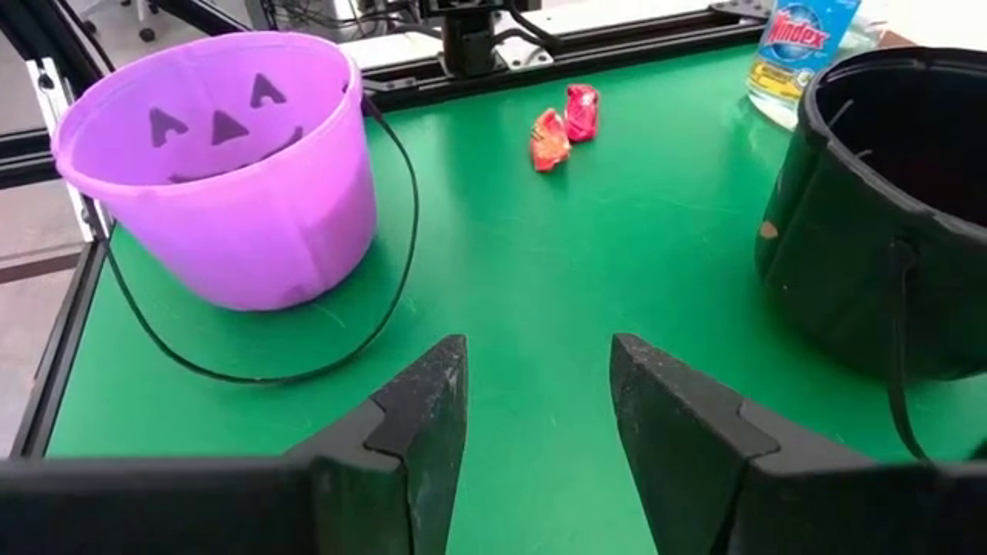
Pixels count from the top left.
[request] Camera frame question: should the TCP go up or down to point at the red candy at 583,94?
[reply] up
[request] Which is closest to the gripper fingers — the purple bucket at 210,139 or the black bucket at 872,238?
[reply] black bucket
[request] If the gripper were to line up with the red candy at 583,94, would it shift left or right?
[reply] right
[request] From the fingertips, how far forward (along the gripper axis) is the red candy at 583,94? I need it in cm.
[reply] 43
